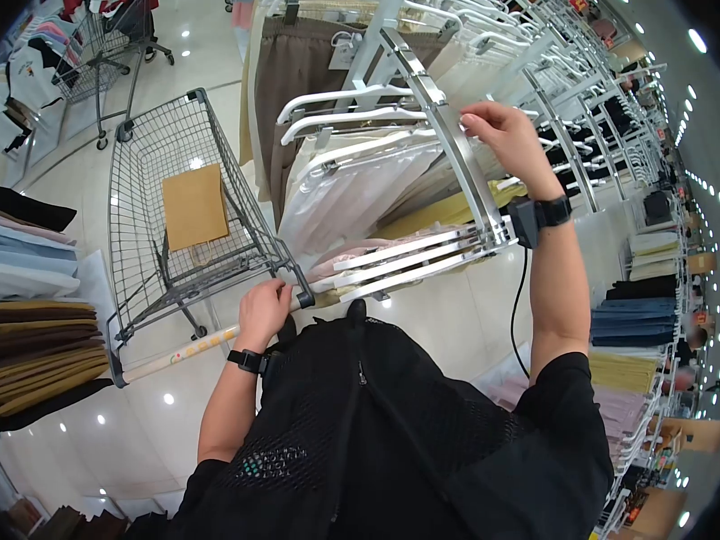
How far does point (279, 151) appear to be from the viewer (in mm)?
518

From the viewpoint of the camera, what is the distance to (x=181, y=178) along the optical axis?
35.29 inches

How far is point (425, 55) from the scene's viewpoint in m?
0.44

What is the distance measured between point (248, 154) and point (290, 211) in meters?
0.64

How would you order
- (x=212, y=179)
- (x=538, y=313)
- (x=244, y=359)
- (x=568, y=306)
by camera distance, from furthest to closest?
(x=212, y=179) > (x=244, y=359) > (x=538, y=313) > (x=568, y=306)

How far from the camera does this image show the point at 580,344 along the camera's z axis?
287 mm

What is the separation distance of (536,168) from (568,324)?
21.4 centimetres

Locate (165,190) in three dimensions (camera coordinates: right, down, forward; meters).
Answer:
(-0.775, -0.324, 0.871)

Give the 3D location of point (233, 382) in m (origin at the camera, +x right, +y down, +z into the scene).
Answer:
(-0.206, 0.184, 0.390)

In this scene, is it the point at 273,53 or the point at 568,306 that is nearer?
the point at 568,306

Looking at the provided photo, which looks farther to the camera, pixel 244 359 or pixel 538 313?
pixel 244 359

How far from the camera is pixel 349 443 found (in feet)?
0.69

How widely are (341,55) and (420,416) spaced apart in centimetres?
59.2

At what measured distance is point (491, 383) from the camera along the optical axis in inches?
65.01

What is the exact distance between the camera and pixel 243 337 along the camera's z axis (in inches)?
17.55

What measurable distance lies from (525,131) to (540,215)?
111mm

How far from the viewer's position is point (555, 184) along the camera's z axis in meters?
0.28

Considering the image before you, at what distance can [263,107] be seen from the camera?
0.52 metres

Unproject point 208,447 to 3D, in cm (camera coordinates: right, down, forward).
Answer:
(-24.0, 28.3, 32.4)

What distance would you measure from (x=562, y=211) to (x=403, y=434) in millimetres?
322

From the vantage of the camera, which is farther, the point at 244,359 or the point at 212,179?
the point at 212,179

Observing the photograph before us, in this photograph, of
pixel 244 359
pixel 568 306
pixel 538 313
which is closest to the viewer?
pixel 568 306

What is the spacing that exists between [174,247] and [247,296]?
66.0 centimetres
